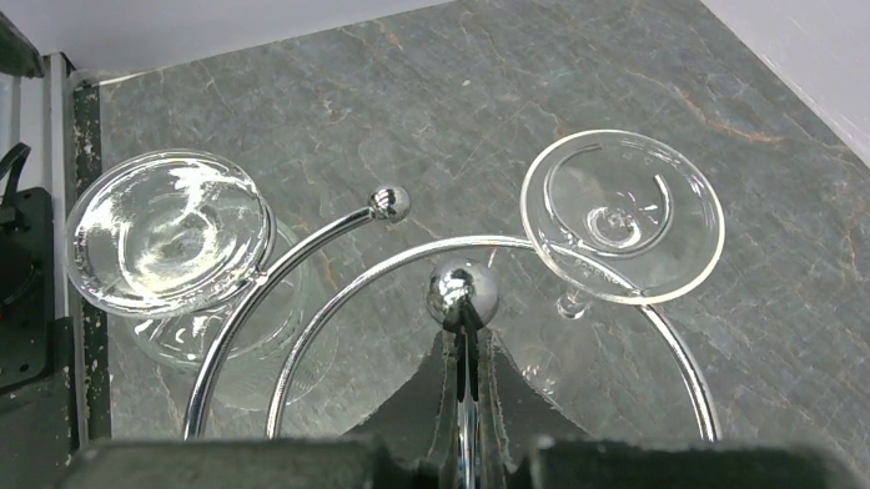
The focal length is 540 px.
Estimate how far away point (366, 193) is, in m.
0.502
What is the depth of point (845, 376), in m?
0.413
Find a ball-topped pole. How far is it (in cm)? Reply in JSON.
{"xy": [461, 285], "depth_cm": 13.0}
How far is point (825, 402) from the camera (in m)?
0.402
